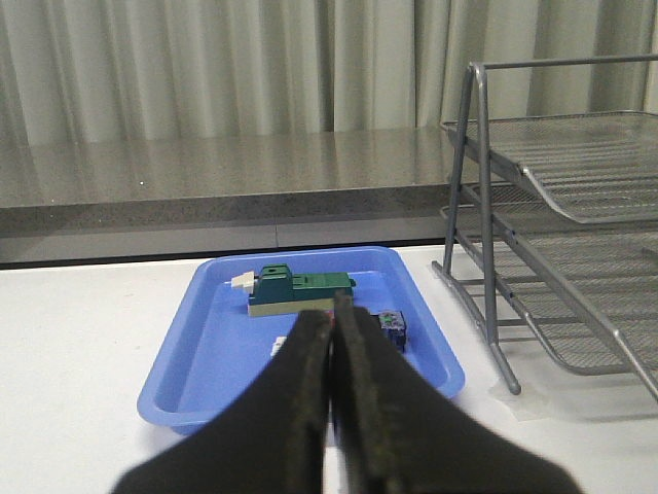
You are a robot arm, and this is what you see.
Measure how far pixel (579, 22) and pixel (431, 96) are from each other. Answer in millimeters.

about 401 mm

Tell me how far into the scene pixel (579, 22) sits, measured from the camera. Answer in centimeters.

about 125.8 cm

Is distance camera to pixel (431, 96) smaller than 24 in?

no

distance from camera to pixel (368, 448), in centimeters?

about 6.7 cm

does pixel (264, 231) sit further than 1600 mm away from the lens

no

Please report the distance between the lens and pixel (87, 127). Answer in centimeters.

about 125.5 cm

